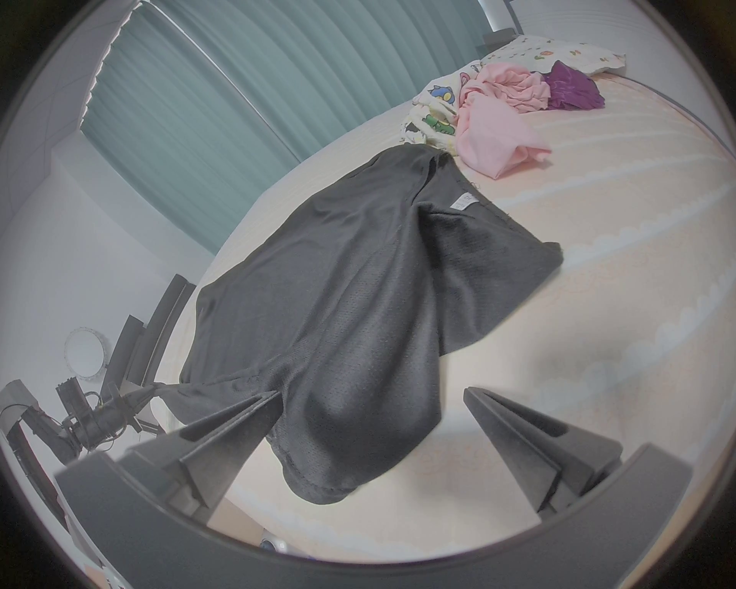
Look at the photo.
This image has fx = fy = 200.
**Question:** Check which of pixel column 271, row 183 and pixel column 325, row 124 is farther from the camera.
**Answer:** pixel column 271, row 183

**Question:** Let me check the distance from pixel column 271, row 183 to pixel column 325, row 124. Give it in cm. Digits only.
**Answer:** 69.7

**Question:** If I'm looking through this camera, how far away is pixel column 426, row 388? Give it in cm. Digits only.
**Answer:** 9.9

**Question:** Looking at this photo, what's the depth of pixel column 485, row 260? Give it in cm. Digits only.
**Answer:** 12.1

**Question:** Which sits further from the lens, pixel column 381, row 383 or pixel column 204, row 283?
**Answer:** pixel column 204, row 283

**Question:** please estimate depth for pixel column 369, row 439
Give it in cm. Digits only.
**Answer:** 9.5

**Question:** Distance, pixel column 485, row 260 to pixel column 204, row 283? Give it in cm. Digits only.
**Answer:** 91.9

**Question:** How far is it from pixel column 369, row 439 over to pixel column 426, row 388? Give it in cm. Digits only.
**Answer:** 4.3

